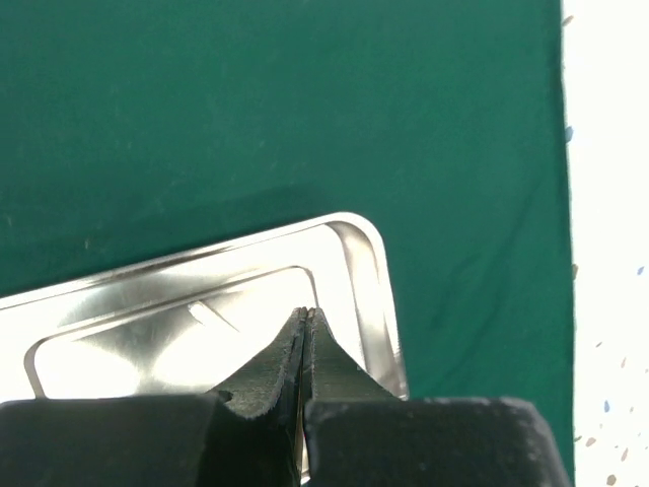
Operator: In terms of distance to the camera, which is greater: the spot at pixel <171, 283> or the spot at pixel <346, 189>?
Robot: Looks like the spot at pixel <346, 189>.
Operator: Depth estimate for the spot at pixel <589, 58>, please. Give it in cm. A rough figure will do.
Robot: It's about 36 cm away.
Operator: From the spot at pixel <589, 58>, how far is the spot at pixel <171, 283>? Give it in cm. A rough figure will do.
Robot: Somewhere around 41 cm.
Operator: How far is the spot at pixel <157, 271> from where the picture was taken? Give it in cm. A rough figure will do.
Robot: About 23 cm.
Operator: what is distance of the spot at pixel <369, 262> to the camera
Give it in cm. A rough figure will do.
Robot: It's 28 cm away.
